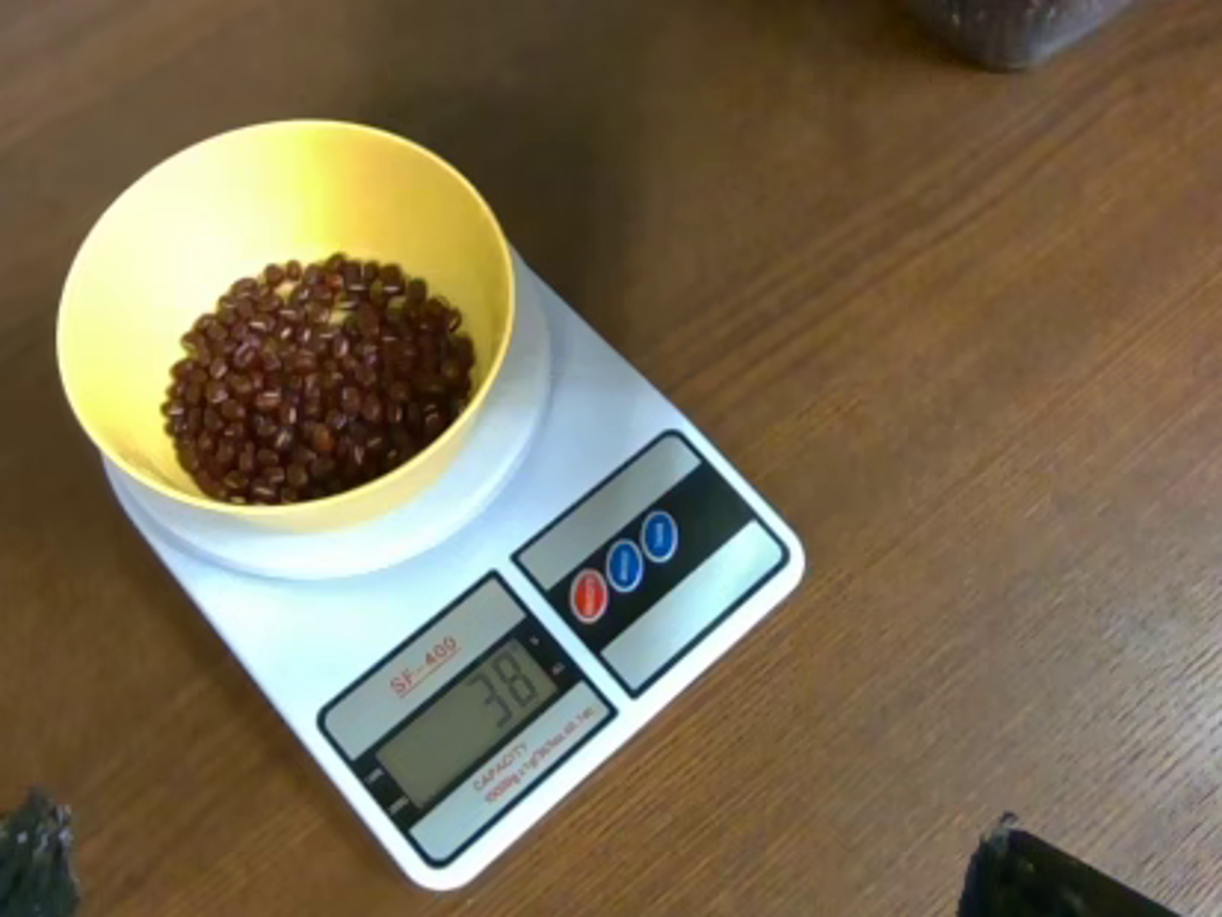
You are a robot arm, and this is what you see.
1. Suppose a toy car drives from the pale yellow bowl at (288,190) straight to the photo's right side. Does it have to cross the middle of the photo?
Yes
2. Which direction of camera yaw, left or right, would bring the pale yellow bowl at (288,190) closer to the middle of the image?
Left
